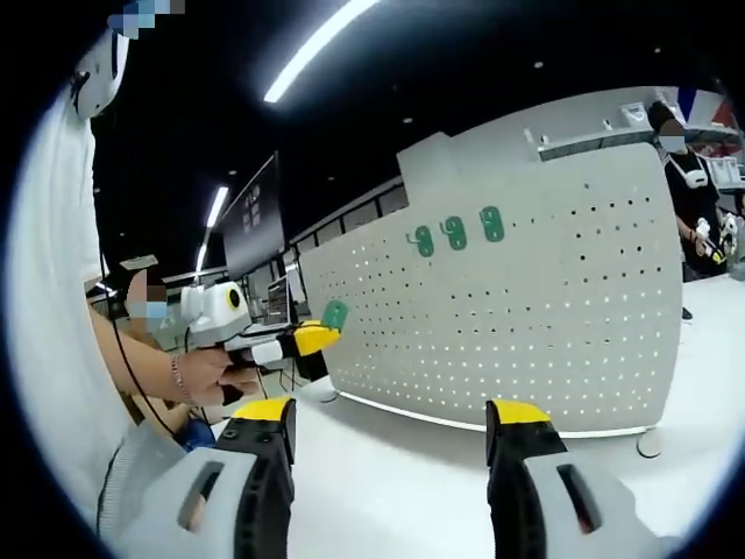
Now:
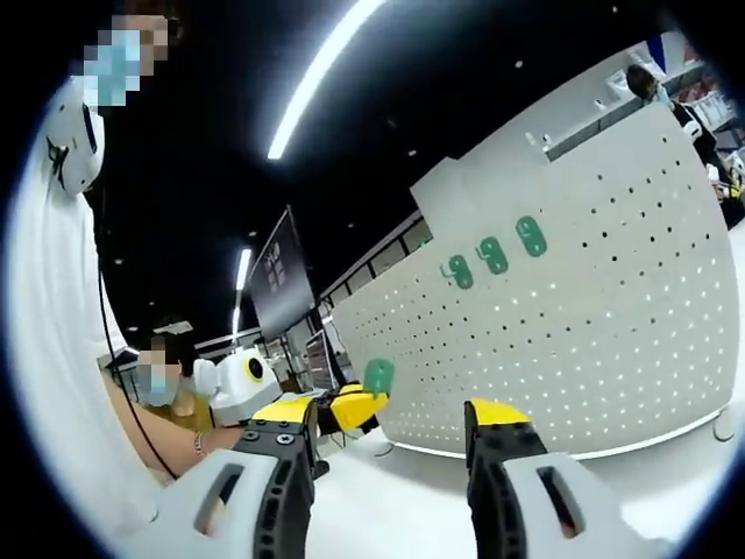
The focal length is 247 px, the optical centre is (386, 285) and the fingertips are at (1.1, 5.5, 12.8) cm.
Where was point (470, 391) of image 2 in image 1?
[415, 350]
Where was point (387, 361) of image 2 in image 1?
[344, 304]
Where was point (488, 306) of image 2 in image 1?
[442, 276]
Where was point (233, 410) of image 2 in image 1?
[211, 332]
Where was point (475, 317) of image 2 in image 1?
[429, 283]
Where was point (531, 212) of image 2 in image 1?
[497, 203]
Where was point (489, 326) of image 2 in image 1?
[440, 293]
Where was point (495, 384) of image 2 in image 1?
[437, 347]
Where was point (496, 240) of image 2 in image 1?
[460, 220]
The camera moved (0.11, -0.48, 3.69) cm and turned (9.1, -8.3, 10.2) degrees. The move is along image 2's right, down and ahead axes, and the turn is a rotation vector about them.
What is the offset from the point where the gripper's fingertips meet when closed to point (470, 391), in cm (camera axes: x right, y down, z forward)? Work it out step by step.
Same point in image 1: (415, 350)
Lens distortion: too large to triangulate
Depth by eye ≈ 32.7 cm
Right of the camera ≈ 12.5 cm
Down from the camera ≈ 15.7 cm
Offset = (right, down, depth) - fingertips = (12.5, 15.7, 32.7) - (1.1, 5.5, 12.8) = (11.4, 10.2, 19.9) cm
Would closing now pinch that exact spot? no
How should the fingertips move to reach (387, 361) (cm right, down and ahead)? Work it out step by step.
Same point in image 1: (344, 304)
Lens distortion: too large to triangulate
Depth by eye ≈ 20.6 cm
Right of the camera ≈ 0.1 cm
Down from the camera ≈ 6.5 cm
Offset = (right, down, depth) - fingertips = (0.1, 6.5, 20.6) - (1.1, 5.5, 12.8) = (-1.0, 1.0, 7.8) cm
Would closing now pinch that exact spot? no
